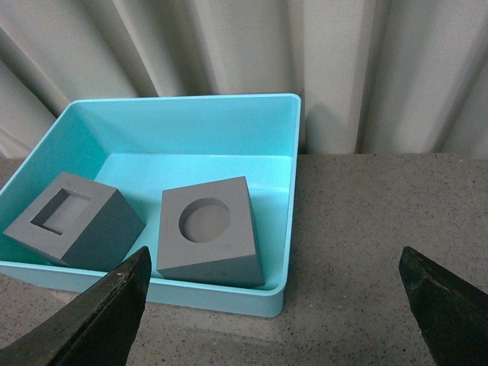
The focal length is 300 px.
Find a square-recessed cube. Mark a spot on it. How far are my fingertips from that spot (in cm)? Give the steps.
Where the fingertips would meet: at (268, 254), depth ≈ 10.0 cm
Square-recessed cube: at (80, 224), depth ≈ 30.9 cm
Ahead = object depth - fingertip depth = 30.9 - 10.0 = 20.9 cm
Right of the fingertips ≈ -17.6 cm
Down from the fingertips ≈ 1.6 cm
Distance = √(ahead² + right² + down²) = √(20.9² + (-17.6)² + 1.6²) = 27.4 cm
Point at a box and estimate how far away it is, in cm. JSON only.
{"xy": [142, 146], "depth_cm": 46.7}
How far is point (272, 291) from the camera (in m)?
0.22
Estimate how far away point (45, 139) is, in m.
0.38
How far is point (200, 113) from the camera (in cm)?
39.9
